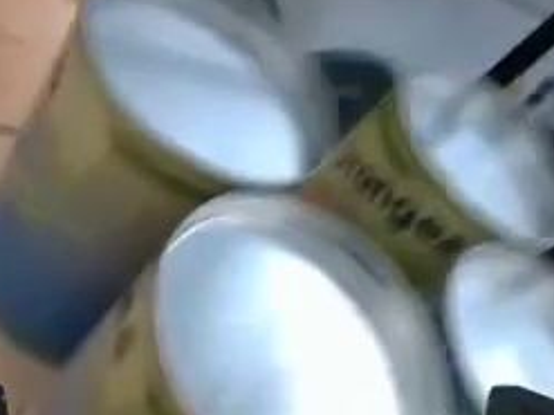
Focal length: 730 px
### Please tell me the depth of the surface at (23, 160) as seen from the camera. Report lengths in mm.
180

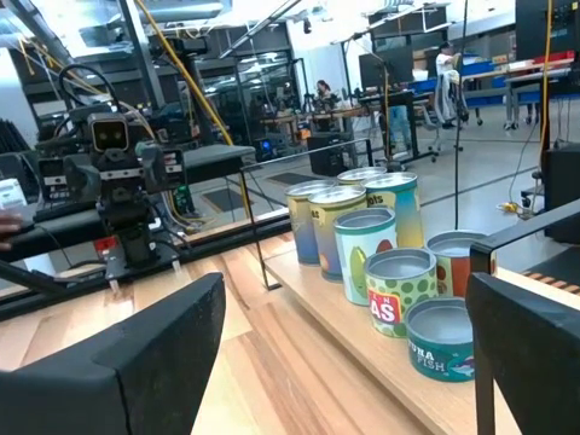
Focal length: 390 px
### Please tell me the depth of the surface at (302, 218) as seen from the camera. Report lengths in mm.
501

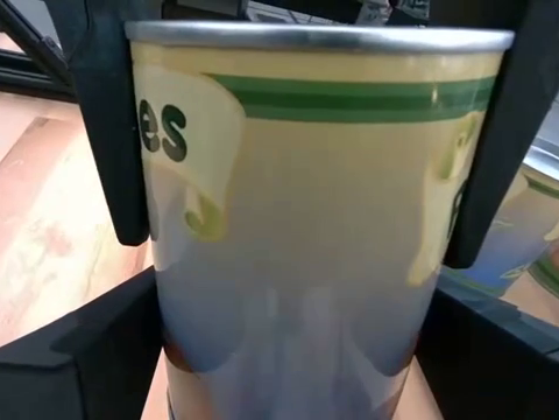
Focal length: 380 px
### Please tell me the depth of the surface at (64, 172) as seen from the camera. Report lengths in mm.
326

